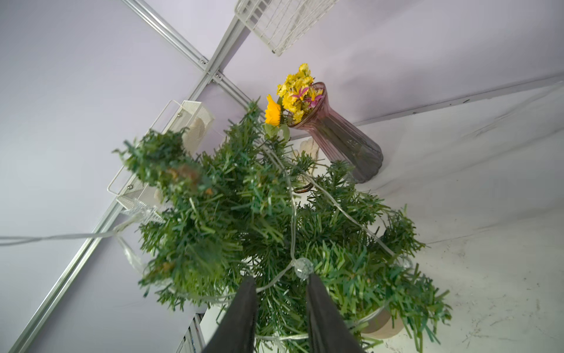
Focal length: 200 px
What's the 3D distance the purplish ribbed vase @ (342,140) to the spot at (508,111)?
About 254 mm

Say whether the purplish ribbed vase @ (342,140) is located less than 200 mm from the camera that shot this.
No

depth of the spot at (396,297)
About 140 mm

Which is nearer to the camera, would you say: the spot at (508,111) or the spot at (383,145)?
The spot at (508,111)

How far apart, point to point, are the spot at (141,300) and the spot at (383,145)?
About 822 mm

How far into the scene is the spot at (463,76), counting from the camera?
About 367 mm

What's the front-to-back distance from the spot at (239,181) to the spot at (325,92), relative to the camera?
About 159 mm

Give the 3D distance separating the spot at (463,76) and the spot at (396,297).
About 426 mm

